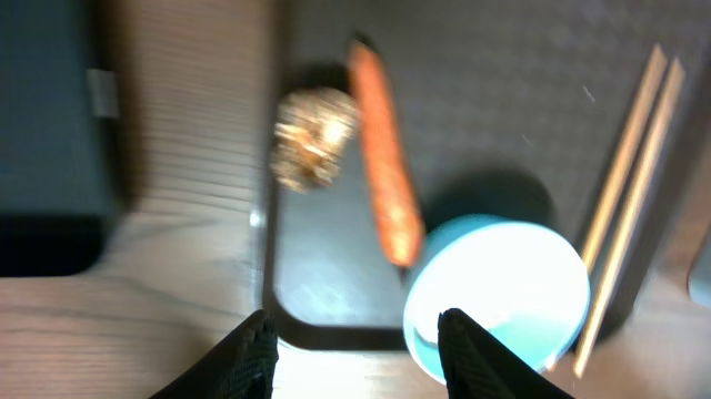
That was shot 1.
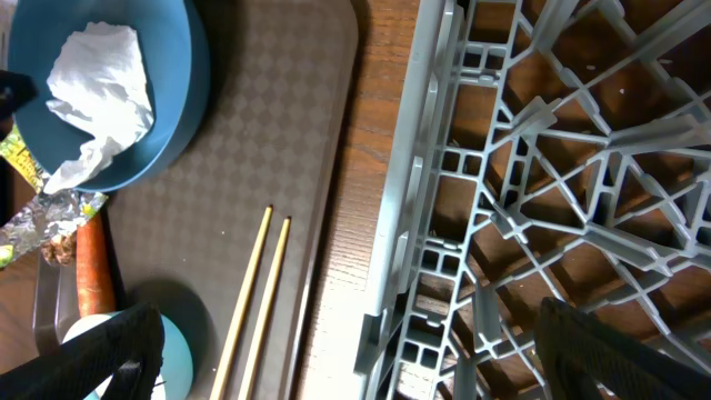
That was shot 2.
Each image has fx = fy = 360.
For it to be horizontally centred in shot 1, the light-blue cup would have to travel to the left.
